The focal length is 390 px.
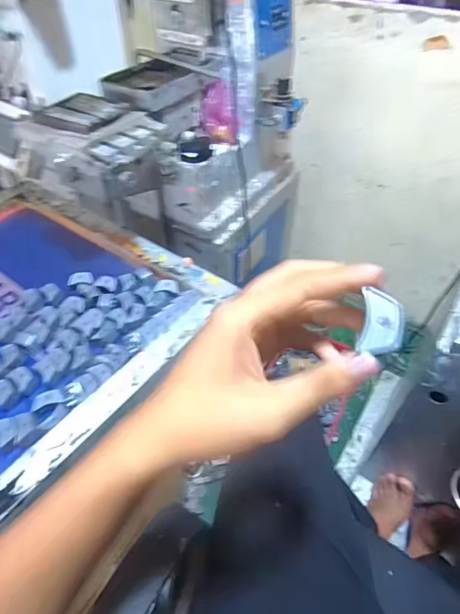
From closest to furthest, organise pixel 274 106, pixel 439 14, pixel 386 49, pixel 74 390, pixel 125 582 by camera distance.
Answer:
1. pixel 125 582
2. pixel 74 390
3. pixel 274 106
4. pixel 439 14
5. pixel 386 49

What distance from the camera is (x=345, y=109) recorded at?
1.08 m

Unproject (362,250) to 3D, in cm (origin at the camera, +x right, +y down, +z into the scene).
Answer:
(44.3, -19.1, 130.1)

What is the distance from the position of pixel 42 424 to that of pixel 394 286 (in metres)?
1.14

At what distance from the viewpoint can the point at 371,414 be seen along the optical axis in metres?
1.10

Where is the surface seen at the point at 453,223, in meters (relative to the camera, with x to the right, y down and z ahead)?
(0.629, -0.235, 1.091)

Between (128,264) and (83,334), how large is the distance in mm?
165

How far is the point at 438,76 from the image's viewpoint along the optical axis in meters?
0.92

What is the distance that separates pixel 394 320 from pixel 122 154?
44.8cm

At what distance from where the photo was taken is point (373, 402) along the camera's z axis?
112.3 cm

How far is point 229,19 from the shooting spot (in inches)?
24.80

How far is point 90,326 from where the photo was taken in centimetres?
56.7

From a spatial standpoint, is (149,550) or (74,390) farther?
(74,390)

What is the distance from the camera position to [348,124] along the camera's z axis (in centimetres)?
111.2

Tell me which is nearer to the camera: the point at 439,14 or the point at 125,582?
the point at 125,582

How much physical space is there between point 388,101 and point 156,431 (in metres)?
1.11

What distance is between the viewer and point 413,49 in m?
0.90

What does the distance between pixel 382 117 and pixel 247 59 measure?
555mm

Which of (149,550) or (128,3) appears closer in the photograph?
(149,550)

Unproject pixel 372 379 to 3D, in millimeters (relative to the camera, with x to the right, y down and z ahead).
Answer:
(442, 223, 1201)

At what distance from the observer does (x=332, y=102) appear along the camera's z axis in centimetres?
108.1

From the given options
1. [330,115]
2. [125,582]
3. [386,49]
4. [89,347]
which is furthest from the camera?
[330,115]

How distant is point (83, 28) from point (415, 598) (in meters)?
1.21
